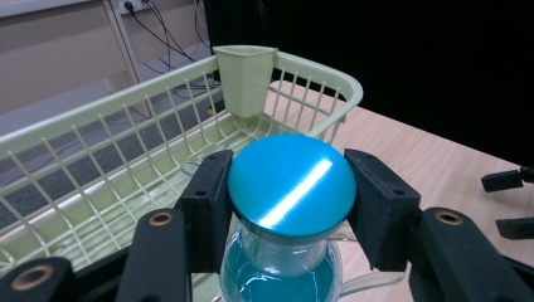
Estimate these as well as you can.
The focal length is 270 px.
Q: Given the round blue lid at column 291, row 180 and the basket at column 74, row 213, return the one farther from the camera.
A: the basket
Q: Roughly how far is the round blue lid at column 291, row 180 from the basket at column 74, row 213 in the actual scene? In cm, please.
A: about 35.6cm
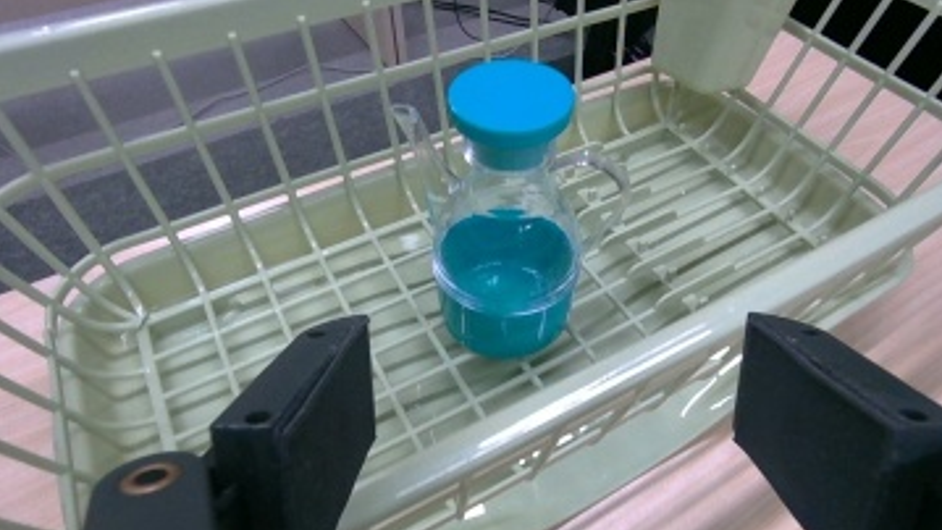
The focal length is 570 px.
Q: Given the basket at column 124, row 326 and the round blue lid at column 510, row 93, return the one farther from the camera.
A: the basket
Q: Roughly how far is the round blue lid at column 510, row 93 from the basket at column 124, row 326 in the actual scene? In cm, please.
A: about 21.1cm
